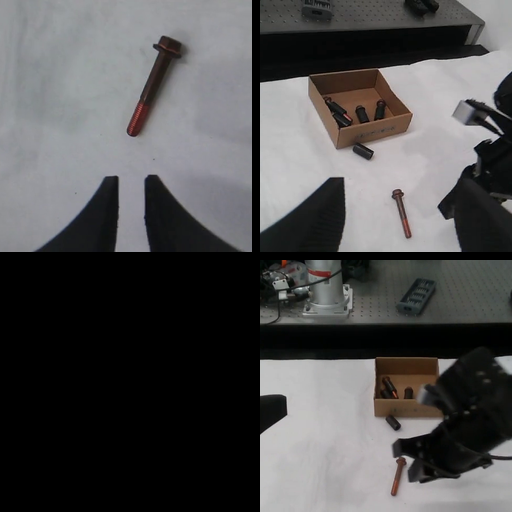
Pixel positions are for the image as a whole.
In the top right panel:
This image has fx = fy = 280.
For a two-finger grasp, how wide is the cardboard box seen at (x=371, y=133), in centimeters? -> 15.5 centimeters
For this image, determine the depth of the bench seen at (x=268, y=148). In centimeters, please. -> 45.3 centimeters
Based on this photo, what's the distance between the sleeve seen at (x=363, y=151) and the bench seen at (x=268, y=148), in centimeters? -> 15.1 centimeters
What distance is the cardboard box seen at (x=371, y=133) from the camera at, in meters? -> 0.502 meters
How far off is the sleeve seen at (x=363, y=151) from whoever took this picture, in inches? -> 18.9 inches
